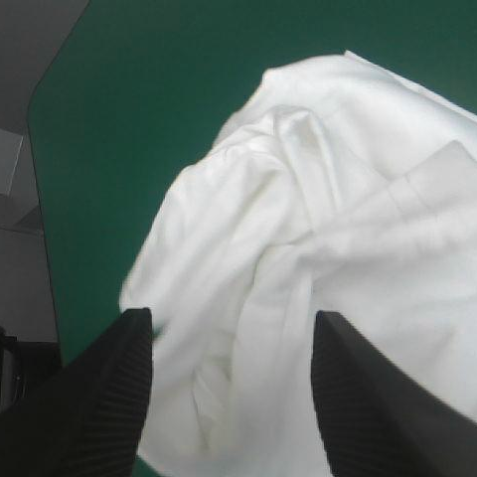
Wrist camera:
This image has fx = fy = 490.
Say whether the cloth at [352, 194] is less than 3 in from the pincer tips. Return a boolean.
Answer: false
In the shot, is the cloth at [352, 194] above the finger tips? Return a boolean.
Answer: true
